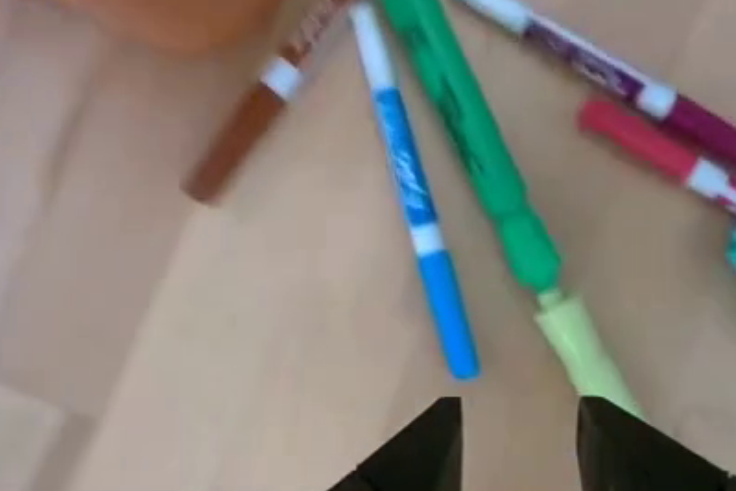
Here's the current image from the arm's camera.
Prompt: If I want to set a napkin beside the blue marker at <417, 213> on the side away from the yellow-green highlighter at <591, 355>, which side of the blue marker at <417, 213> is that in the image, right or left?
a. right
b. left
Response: b. left

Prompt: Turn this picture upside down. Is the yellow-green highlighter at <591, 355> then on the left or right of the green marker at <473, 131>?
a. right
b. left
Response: b. left

